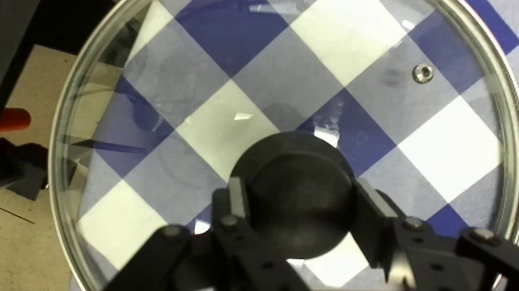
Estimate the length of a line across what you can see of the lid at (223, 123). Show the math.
Real span ≈ 24.4 cm
Opposite edges: (50, 147), (515, 84)
Apparent span = sqrt((515 - 50)^2 + (147 - 84)^2) = 469 px
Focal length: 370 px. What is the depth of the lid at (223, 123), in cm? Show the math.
Distance = focal length * real span / apparent span = 370 * 24.4 / 469 = 19.2 cm
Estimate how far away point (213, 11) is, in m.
0.191
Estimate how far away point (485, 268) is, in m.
0.113
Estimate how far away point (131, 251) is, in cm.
22.1
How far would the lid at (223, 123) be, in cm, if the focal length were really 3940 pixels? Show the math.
Distance = focal length * real span / apparent span = 3940 * 24.4 / 469 = 205.0 cm
